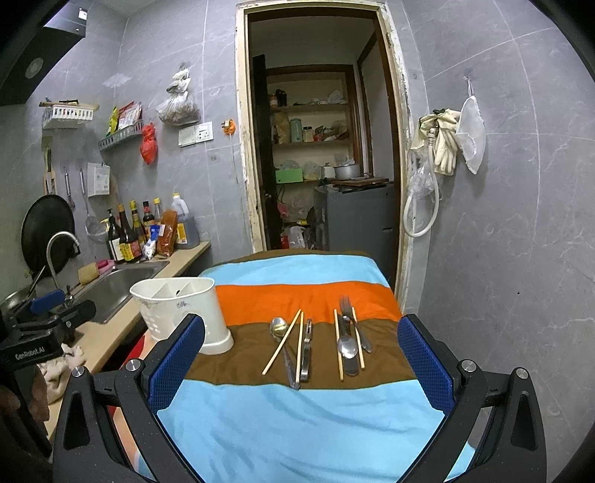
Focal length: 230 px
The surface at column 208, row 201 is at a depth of 96 cm.
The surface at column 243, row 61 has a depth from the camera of 73 cm.
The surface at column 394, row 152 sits 98 cm from the camera.
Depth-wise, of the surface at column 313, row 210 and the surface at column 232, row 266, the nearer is the surface at column 232, row 266.
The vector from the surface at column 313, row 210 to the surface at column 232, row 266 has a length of 134 cm.
